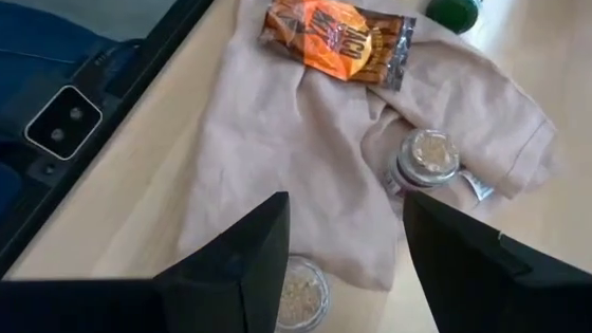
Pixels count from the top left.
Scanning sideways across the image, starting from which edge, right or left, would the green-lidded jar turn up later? left
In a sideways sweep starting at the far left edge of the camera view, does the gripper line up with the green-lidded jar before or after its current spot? after
